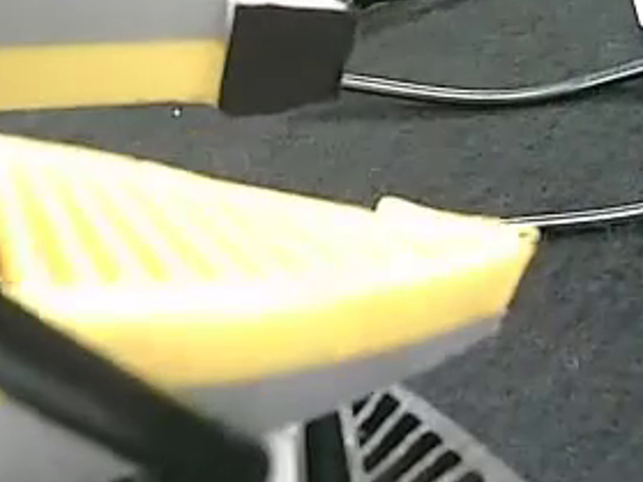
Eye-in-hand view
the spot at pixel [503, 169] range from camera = 0.266 meters
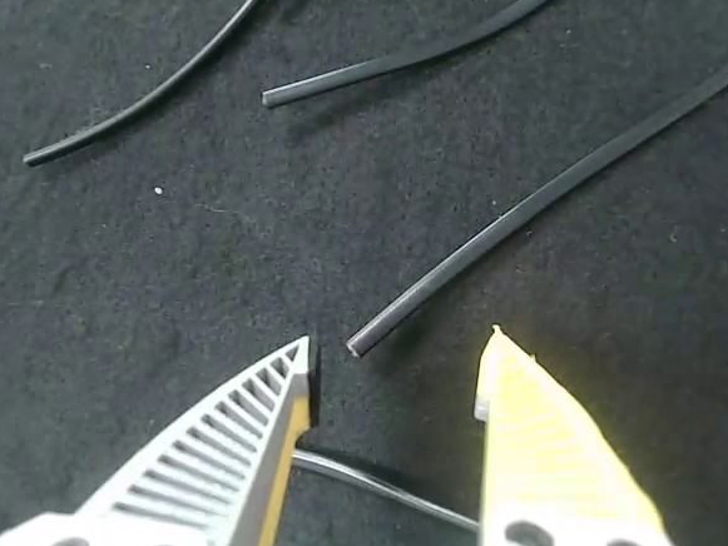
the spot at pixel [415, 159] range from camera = 0.152 meters
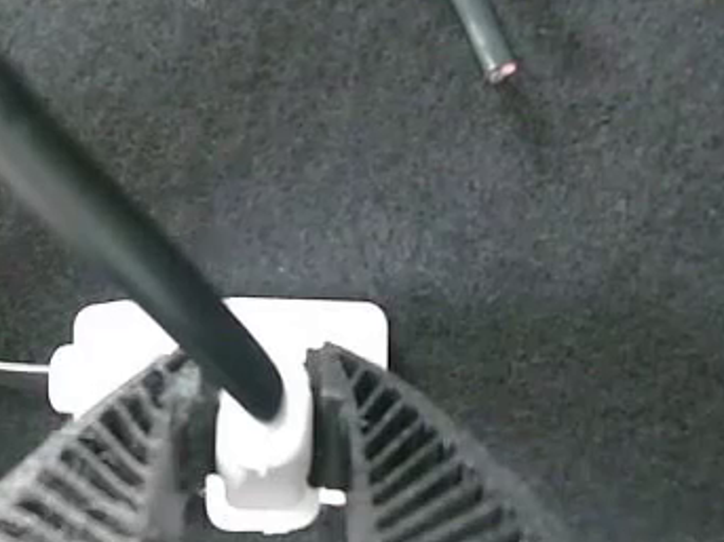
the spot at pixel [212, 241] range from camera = 0.165 meters
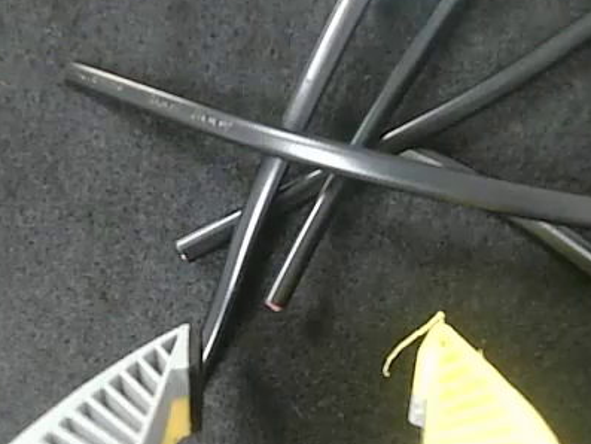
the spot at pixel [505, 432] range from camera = 0.100 meters
